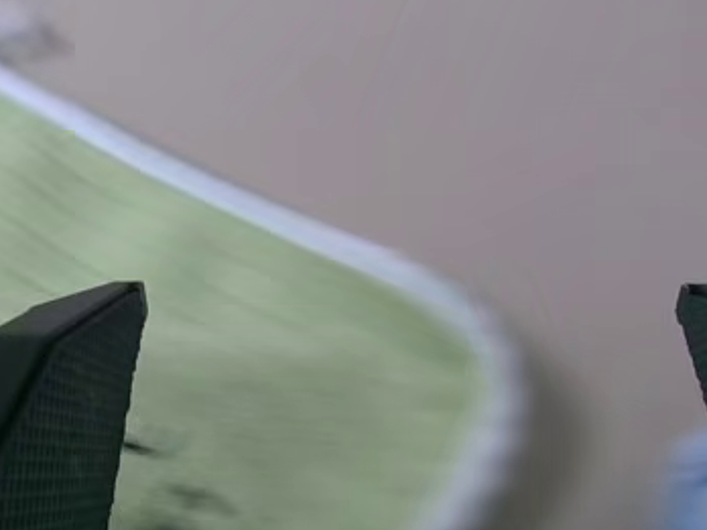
Query: Say how far the point at <133, 147> is from the point at <7, 510>. Give it in m.
Result: ~0.179 m
Query: Guess how far the point at <133, 147> is from the lens. Give it in m.
Result: ~0.230 m
Query: Where along the depth axis is the point at <37, 212>, counting from the camera in m?
Result: ~0.219 m
Query: Distance from camera: which is greater, the point at <92, 169> or the point at <7, 510>?
Result: the point at <92, 169>
Query: If I'm looking through this camera, how far away is the point at <413, 396> in m?
Result: ~0.180 m
Query: Range to the point at <108, 382> in m?
Result: ~0.089 m
Query: How far from the camera would you say the point at <114, 246> is in m?
Result: ~0.210 m
